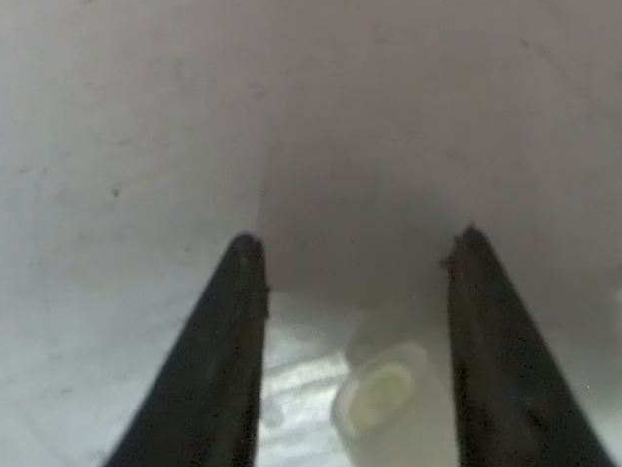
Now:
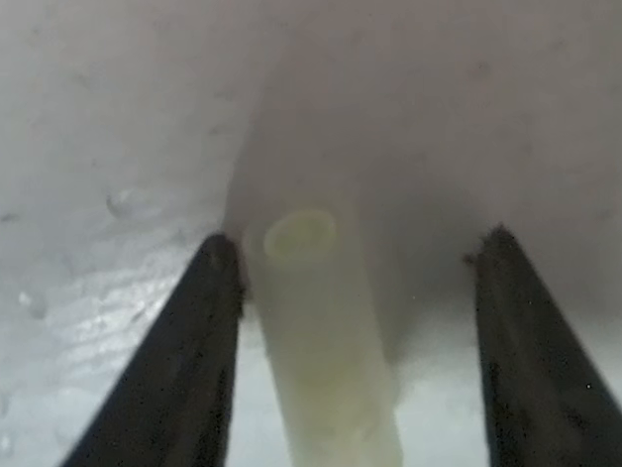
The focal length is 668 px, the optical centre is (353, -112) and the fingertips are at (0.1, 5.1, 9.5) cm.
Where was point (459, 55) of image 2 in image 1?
[596, 260]
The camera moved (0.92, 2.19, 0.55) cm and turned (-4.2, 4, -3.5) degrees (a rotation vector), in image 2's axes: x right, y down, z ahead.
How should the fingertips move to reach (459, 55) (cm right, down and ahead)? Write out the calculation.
In image 1: (596, 260)
Lens distortion: small, but non-square pixels can throw off triangulation
Estimated depth ~ 9.3 cm
Right of the camera = (x - centre x) * depth / focal length = (459 - 353) * 9.3 / 668 = 1.5 cm
Down from the camera = (y - centre y) * depth / focal length = (55 - (-112)) * 9.3 / 668 = 2.3 cm
Offset = (right, down, depth) - fingertips = (1.5, 2.3, 9.3) - (0.1, 5.1, 9.5) = (1.4, -2.8, -0.2) cm
Between the fingers? no
